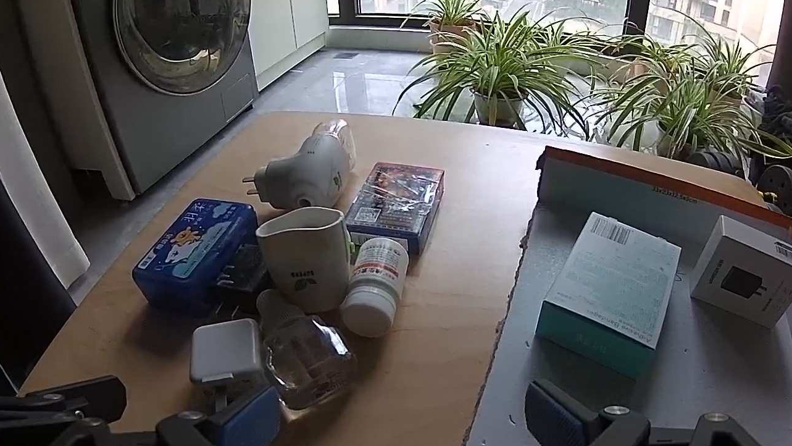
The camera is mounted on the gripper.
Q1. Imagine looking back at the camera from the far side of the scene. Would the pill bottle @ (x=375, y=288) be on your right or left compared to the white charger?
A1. Left

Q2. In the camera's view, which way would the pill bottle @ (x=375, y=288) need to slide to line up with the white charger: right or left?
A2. Left

